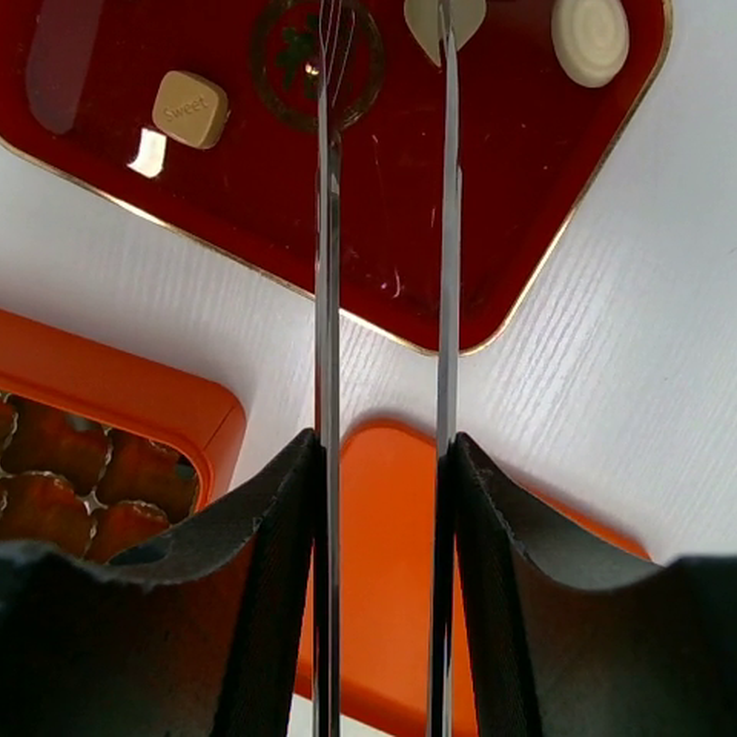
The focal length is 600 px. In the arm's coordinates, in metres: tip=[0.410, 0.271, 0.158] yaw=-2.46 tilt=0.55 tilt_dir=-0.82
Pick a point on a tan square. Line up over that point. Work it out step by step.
Tan square: pixel (188, 108)
Going straight down, the gripper lands at: (402, 317)
Error right in the image ≈ -0.086 m
Error up in the image ≈ 0.086 m
Image right, in the arm's axes = (cos(yaw), sin(yaw)) = (cos(-2.46), sin(-2.46)) = (-0.777, -0.630)
Image up, in the arm's axes = (-sin(yaw), cos(yaw)) = (0.630, -0.777)
Move = error right · image right + error up · image up = -0.086 · (-0.777, -0.630) + 0.086 · (0.630, -0.777) = (0.121, -0.013) m
Goal = tip + move = (0.410, 0.271) + (0.121, -0.013) = (0.531, 0.258) m
Length of the move = √(0.121² + (-0.013)²) = 0.122 m
Lined up before moving (within 0.02 m)? 0.122 ≥ 0.02, so no
